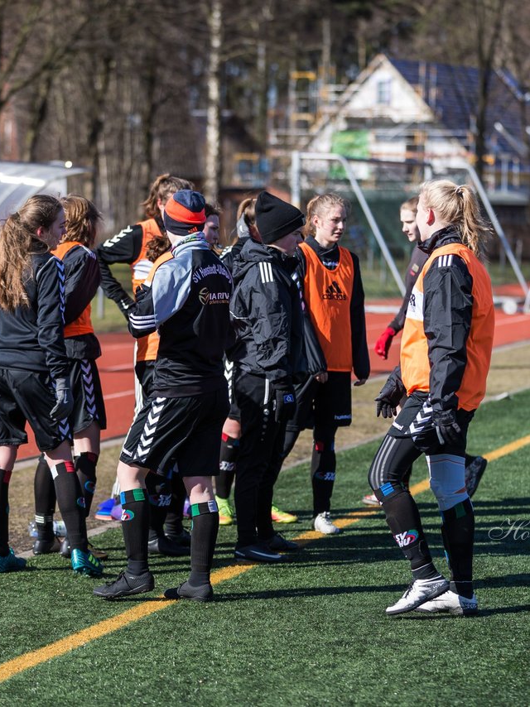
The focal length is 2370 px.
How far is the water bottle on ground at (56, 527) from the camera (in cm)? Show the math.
Endpoints: (27, 529), (66, 528)
Actual size ≈ 22.1 cm
Size in the image = √((66 − 27)² + (529 − 528)²) = 39 px
Depth = focal length × actual size / size in the image = 2370 × 22.1 / 39 = 1343.0 cm
